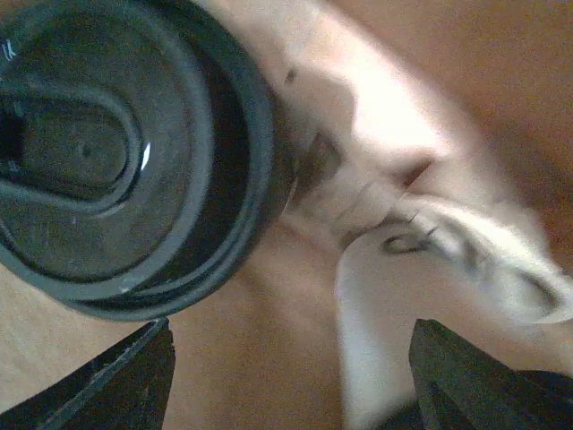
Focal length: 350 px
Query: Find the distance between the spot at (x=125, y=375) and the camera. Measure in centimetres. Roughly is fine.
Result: 7
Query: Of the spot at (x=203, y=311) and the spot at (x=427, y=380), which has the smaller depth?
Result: spot at (x=427, y=380)
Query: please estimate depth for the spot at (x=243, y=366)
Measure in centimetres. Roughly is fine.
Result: 25
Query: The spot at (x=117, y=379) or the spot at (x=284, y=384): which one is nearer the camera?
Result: spot at (x=117, y=379)
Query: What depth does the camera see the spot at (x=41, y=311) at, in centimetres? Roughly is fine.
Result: 22
